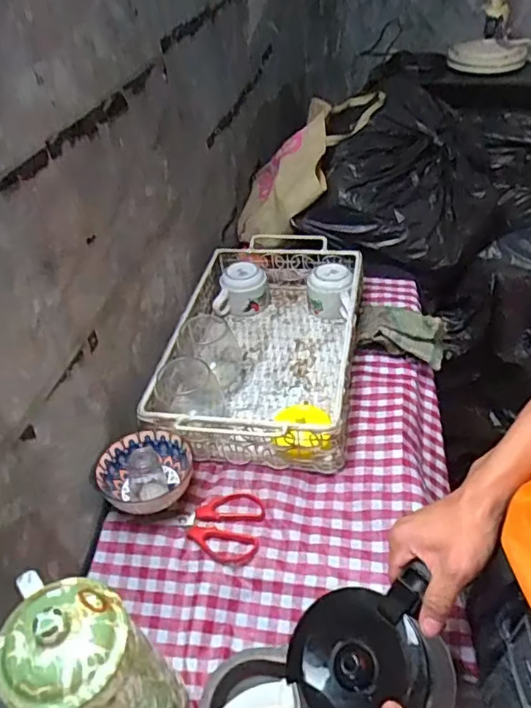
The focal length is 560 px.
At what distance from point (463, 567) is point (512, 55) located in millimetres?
1429

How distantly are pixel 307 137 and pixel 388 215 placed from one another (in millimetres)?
237

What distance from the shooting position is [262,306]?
94.2 centimetres

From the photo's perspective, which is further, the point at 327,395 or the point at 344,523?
the point at 327,395

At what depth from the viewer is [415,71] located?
159.8 cm

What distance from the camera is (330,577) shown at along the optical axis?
0.590 m

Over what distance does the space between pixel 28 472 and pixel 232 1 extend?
3.117 ft

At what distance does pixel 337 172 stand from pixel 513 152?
61.4 centimetres

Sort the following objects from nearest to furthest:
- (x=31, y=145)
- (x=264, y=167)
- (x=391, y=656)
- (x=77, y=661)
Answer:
(x=77, y=661), (x=391, y=656), (x=31, y=145), (x=264, y=167)

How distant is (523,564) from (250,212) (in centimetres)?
89.9

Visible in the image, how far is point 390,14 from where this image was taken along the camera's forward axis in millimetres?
1733

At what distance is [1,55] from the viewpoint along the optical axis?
425mm

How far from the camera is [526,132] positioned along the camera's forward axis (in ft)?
4.432

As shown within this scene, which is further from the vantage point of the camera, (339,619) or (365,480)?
(365,480)

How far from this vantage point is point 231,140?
3.567 feet

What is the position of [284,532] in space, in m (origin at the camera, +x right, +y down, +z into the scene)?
(0.022, 0.201, 0.631)

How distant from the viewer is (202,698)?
528 mm

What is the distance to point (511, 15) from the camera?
4.634 ft

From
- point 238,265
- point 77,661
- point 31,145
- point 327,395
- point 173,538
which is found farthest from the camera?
point 238,265

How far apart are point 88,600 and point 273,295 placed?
0.648 metres

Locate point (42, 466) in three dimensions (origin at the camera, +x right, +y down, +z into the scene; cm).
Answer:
(-22.0, 11.1, 55.4)

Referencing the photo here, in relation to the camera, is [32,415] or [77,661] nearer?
[77,661]

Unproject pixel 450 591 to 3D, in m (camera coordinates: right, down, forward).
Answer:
(0.139, 0.179, 0.424)
